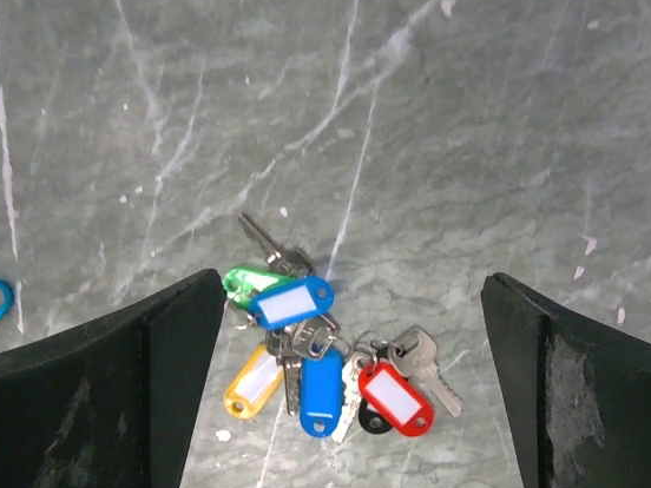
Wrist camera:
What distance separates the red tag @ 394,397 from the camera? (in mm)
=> Close to 246 mm.
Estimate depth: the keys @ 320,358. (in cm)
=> It's about 25 cm away.
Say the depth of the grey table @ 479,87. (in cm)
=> The camera is 25 cm from the grey table @ 479,87.
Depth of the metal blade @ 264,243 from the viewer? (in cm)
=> Roughly 25 cm.
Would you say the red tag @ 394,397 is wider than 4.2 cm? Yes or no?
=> No.
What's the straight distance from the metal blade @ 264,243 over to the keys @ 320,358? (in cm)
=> 7 cm or so.
